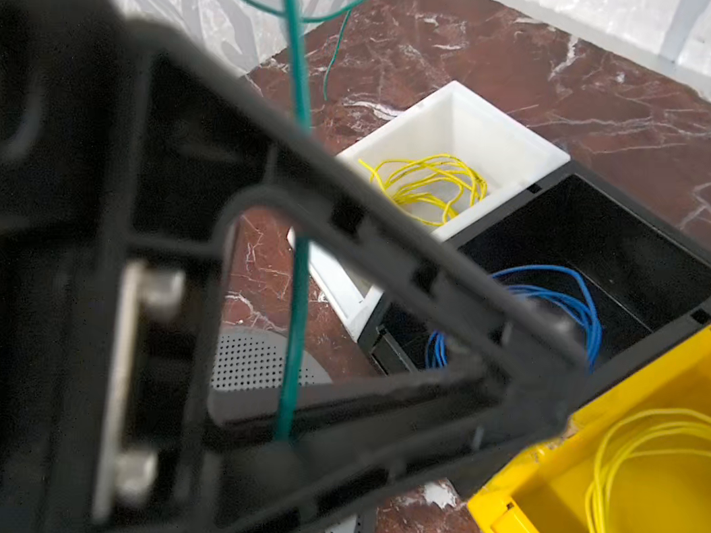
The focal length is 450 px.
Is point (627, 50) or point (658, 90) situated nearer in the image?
point (658, 90)

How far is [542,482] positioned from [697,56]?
0.409 meters

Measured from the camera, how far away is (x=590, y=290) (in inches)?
14.55

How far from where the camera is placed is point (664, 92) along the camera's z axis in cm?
46.6

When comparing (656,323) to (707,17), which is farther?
(707,17)

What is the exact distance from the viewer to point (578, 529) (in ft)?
0.942

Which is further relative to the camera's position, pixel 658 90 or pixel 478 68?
pixel 478 68

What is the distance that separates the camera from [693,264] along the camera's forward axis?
11.51 inches

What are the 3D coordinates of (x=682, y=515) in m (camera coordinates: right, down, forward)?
(0.178, 0.131, 0.286)

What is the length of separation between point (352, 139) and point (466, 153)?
144mm

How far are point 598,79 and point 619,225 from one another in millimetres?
228

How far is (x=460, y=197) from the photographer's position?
42.5 cm

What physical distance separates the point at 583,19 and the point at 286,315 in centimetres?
45.1

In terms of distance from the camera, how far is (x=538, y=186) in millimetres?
333

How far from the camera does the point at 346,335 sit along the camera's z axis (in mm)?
387

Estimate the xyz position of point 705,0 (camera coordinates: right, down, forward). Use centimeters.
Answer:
(29.2, -21.2, 46.5)

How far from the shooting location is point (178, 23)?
0.607m
